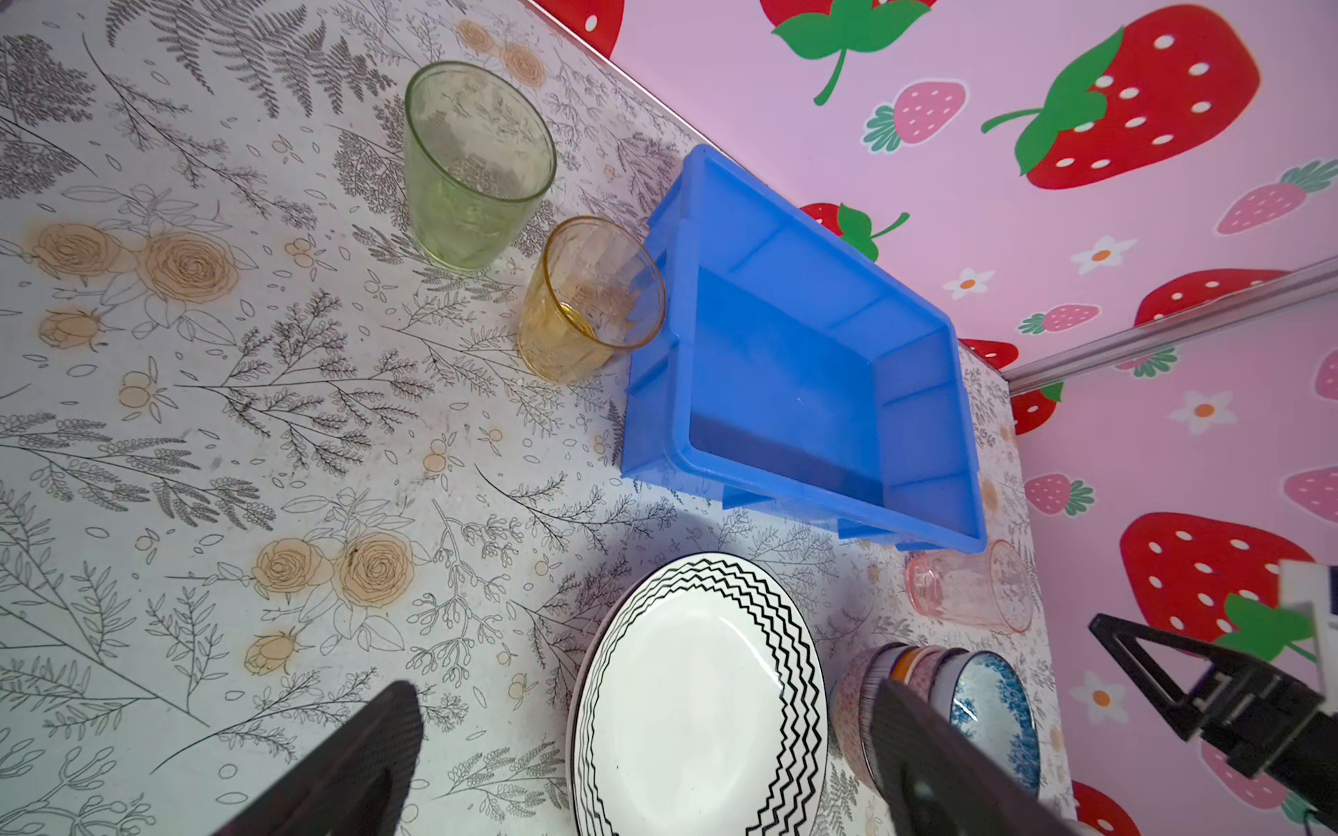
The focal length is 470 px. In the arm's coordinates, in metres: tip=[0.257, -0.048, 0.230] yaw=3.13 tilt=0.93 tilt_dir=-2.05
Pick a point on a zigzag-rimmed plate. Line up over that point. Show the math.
Zigzag-rimmed plate: at (699, 706)
Where the gripper would land: (447, 649)
Offset right in the image ≈ 0.172 m
Offset up in the image ≈ -0.042 m
Image right, in the arm's axes = (cos(yaw), sin(yaw)) = (cos(3.13), sin(3.13)) = (-1.000, 0.012)
Image up, in the arm's axes = (-sin(yaw), cos(yaw)) = (-0.012, -1.000)
Move = offset right × image right + offset up × image up = 0.172 × (-1.000, 0.012) + (-0.042) × (-0.012, -1.000) = (-0.171, 0.044) m
Target = tip + move = (0.257, -0.048) + (-0.171, 0.044) = (0.086, -0.004) m
Distance to move = √((-0.171)² + 0.044²) = 0.177 m
Already lined up (within 0.02 m)? 0.177 ≥ 0.02, so no
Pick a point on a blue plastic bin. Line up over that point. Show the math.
Blue plastic bin: at (801, 410)
Where the gripper would land: (447, 649)
Offset right in the image ≈ 0.320 m
Offset up in the image ≈ 0.204 m
Image right, in the arm's axes = (cos(yaw), sin(yaw)) = (cos(3.13), sin(3.13)) = (-1.000, 0.012)
Image up, in the arm's axes = (-sin(yaw), cos(yaw)) = (-0.012, -1.000)
Move = offset right × image right + offset up × image up = 0.320 × (-1.000, 0.012) + 0.204 × (-0.012, -1.000) = (-0.322, -0.200) m
Target = tip + move = (0.257, -0.048) + (-0.322, -0.200) = (-0.065, -0.248) m
Distance to move = √((-0.322)² + (-0.200)²) = 0.379 m
Already lined up (within 0.02 m)? 0.379 ≥ 0.02, so no
